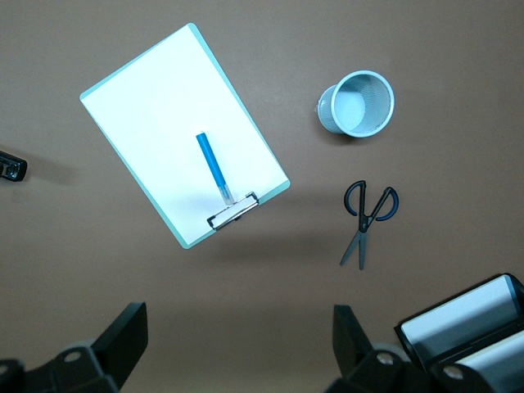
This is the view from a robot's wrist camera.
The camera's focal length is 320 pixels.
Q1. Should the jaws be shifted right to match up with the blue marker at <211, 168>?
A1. No.

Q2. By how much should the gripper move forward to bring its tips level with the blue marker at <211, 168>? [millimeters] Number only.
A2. 375

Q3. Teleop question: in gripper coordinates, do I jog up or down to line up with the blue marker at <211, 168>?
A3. up

